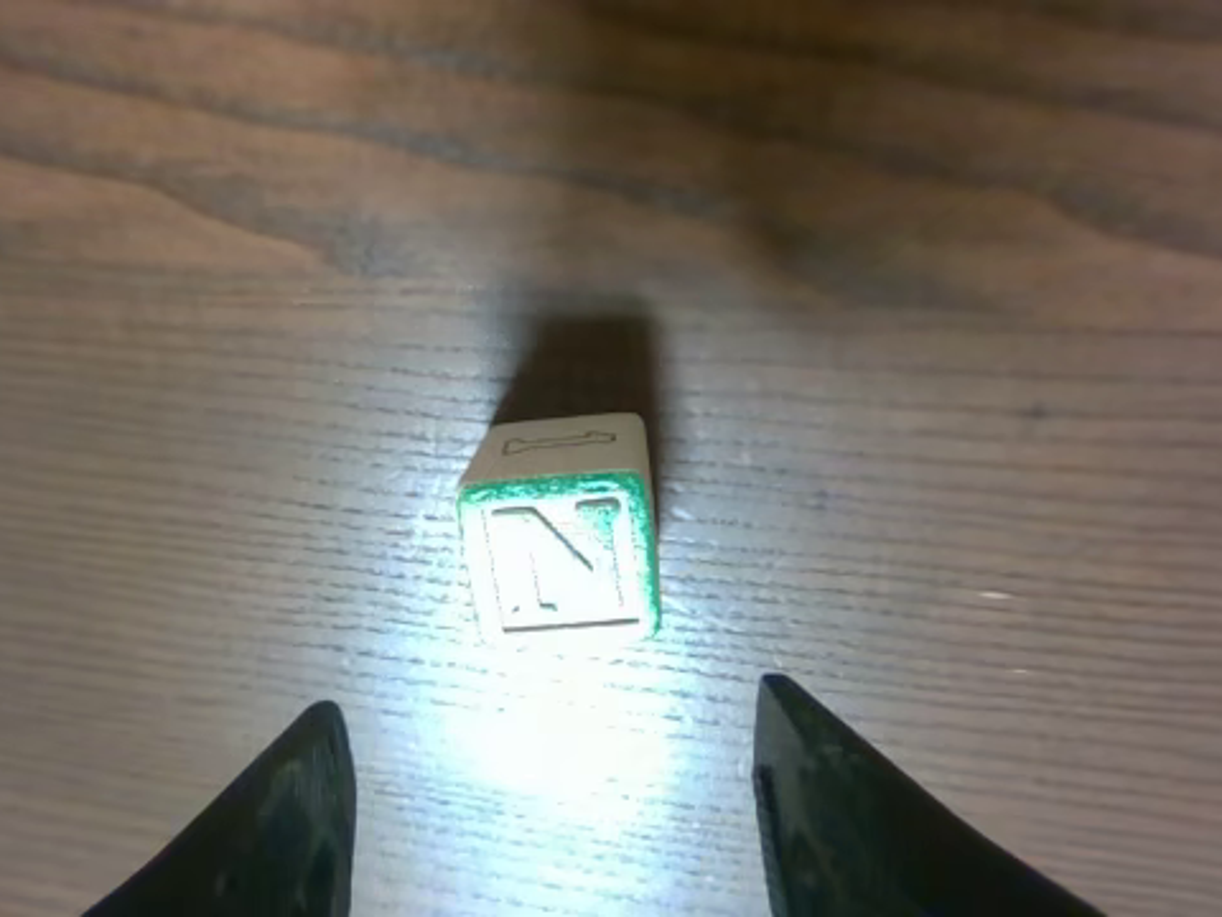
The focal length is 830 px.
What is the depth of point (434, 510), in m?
0.163
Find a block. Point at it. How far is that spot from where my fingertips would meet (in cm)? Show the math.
Where the fingertips would meet: at (527, 758), depth ~ 9.5 cm
Block: at (556, 505), depth ~ 12.7 cm
Ahead = object depth - fingertip depth = 12.7 - 9.5 = 3.2 cm
Right of the fingertips ~ 0.4 cm
Down from the fingertips ~ -2.7 cm
Straight-line distance = sqrt(ahead**2 + right**2 + down**2) = sqrt(3.2**2 + 0.4**2 + (-2.7)**2) = 4.2 cm
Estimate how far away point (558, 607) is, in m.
0.132
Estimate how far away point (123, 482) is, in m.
0.170
